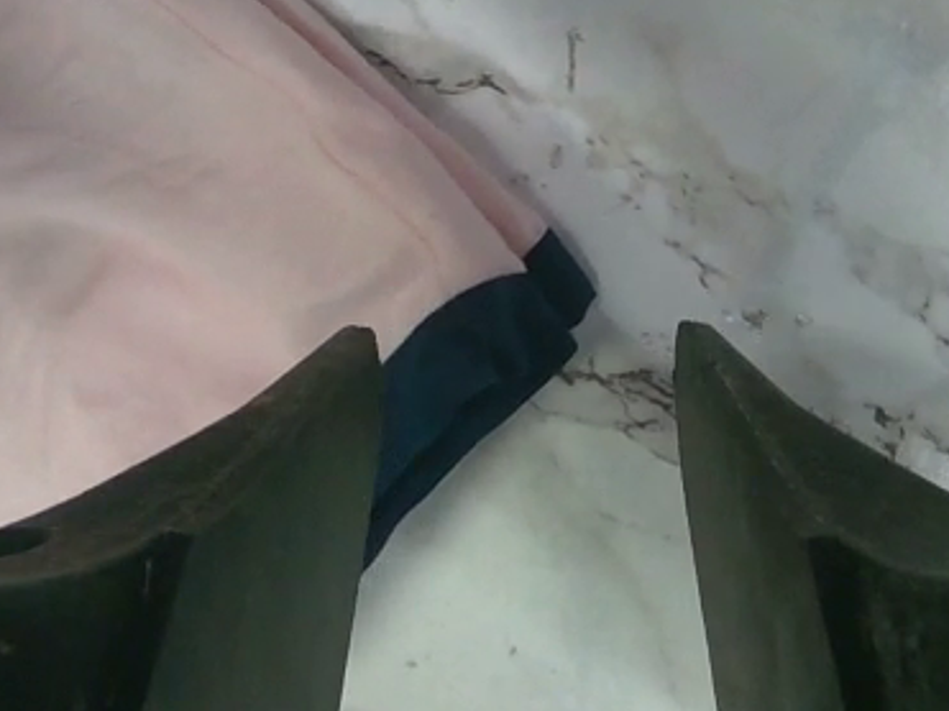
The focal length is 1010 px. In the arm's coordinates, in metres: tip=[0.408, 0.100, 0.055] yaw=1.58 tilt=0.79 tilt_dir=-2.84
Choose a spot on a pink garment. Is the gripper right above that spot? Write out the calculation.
Pink garment: at (60, 198)
Where the gripper would land: (589, 296)
Error right in the picture: about -0.102 m
Error up in the picture: about 0.018 m
Picture right, in the arm's axes = (cos(yaw), sin(yaw)) = (cos(1.58), sin(1.58)) = (-0.009, 1.000)
Picture up, in the arm's axes = (-sin(yaw), cos(yaw)) = (-1.000, -0.009)
Move = error right * picture right + error up * picture up = -0.102 * (-0.009, 1.000) + 0.018 * (-1.000, -0.009) = (-0.017, -0.102) m
Goal = tip + move = (0.408, 0.100) + (-0.017, -0.102) = (0.391, -0.002) m
Length of the move = sqrt((-0.017)^2 + (-0.102)^2) = 0.103 m
Lined up (within 0.02 m)? 0.103 >= 0.02, so no
